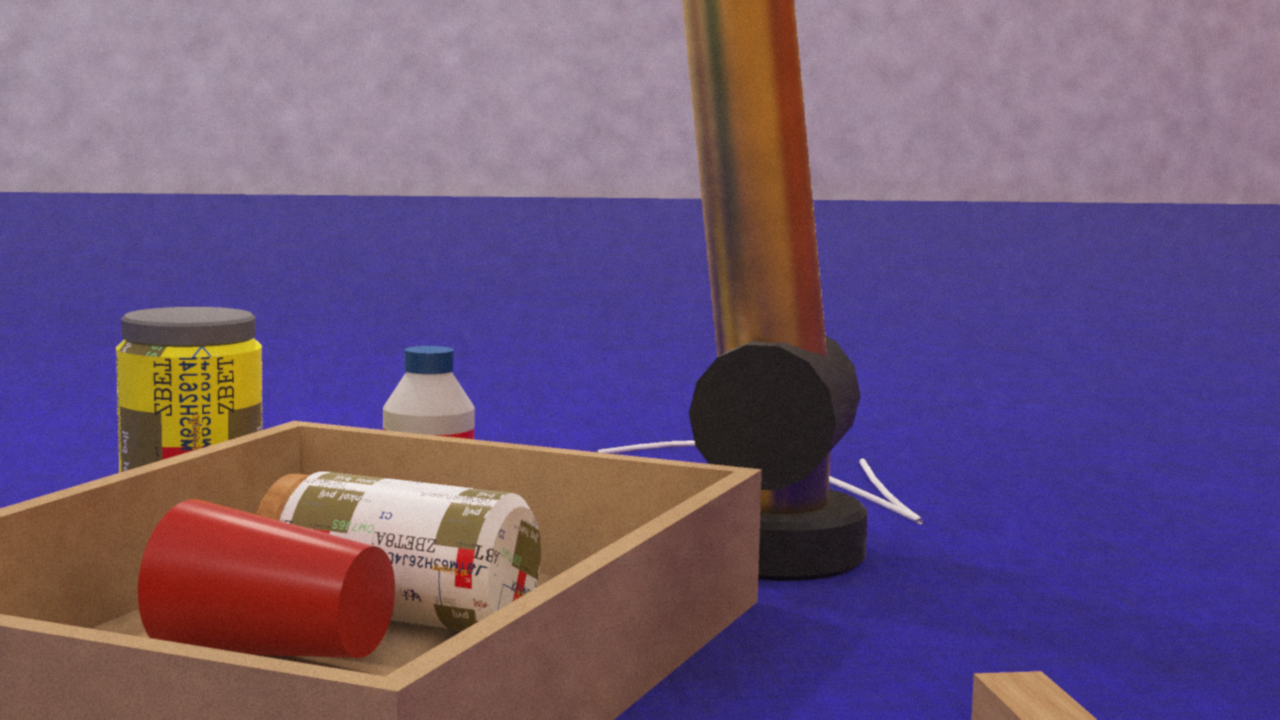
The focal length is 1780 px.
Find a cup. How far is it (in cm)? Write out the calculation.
Position in the image: (262, 585)
Endpoints: (141, 563), (393, 605)
Apparent size = √((393 − 141)² + (605 − 563)²) = 255 px
True size ≈ 11.9 cm
Distance from the camera = focal length × true size ÷ apparent size = 1780 × 11.9 ÷ 255 = 83.1 cm
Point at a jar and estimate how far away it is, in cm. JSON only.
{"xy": [424, 540], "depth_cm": 88.7}
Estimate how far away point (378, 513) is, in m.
0.902
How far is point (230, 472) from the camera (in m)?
1.011
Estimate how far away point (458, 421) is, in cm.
108.4
